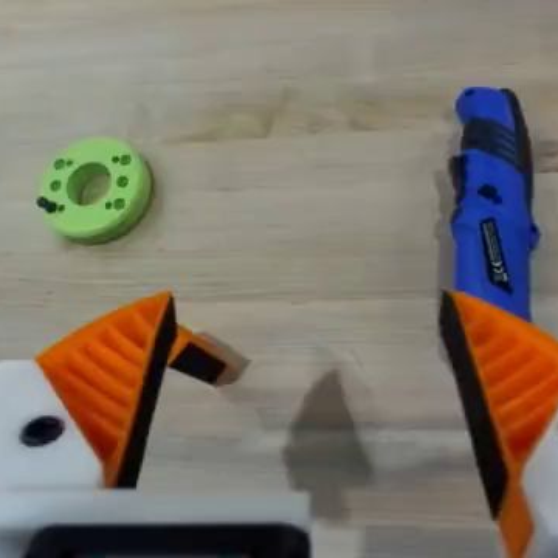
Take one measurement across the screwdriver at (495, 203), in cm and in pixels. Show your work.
Real span ≈ 4.8 cm
Edges: (454, 203), (530, 203)
Apparent span = 530 - 454 = 76 px
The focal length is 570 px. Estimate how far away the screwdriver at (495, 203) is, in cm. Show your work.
Depth = focal length · real span / apparent span = 570 · 4.8 / 76 = 36.0 cm
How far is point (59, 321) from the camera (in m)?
0.436
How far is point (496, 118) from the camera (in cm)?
38.9
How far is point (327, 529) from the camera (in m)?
0.359
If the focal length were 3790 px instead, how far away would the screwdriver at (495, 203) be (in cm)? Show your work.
Depth = focal length · real span / apparent span = 3790 · 4.8 / 76 = 239.4 cm
